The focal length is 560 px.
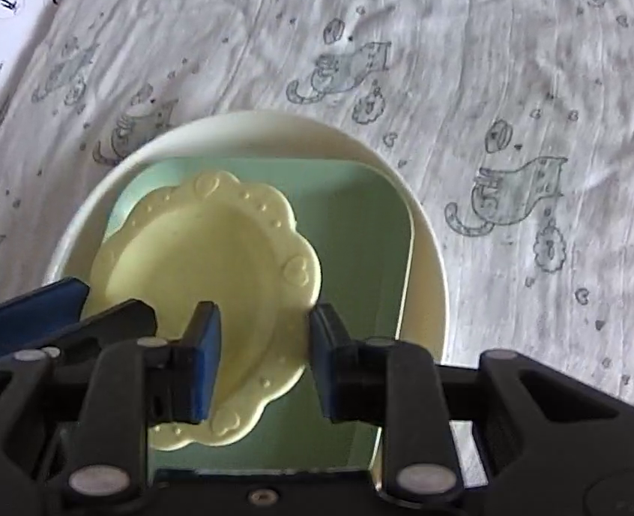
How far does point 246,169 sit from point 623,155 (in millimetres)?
163

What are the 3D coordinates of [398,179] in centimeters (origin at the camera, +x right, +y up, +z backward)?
(3.1, 3.0, -21.1)

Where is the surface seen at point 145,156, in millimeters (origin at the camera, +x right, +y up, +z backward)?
(-84, 49, -259)

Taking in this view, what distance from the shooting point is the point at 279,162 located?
0.766 feet

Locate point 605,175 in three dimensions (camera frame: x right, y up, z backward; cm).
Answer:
(12.0, 3.0, -20.6)

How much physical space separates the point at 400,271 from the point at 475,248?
35 mm

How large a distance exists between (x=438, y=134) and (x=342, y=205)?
2.12 inches

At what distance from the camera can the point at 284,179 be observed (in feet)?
0.770

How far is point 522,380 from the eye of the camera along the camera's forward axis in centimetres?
8.7

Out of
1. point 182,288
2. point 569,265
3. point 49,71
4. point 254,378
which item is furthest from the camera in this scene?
point 49,71

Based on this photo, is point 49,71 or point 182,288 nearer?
point 182,288

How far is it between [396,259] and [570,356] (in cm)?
7.7

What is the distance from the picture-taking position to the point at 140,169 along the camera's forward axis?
259 mm

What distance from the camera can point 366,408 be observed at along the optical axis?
0.102m

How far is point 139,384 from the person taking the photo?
3.14 inches

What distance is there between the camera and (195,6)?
0.308 metres

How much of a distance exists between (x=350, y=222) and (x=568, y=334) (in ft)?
0.319

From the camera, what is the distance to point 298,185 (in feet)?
0.766

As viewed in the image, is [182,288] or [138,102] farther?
[138,102]

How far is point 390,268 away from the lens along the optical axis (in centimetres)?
20.9

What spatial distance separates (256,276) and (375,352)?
0.229 ft

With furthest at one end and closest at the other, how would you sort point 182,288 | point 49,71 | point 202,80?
1. point 49,71
2. point 202,80
3. point 182,288

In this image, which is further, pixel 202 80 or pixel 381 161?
pixel 202 80
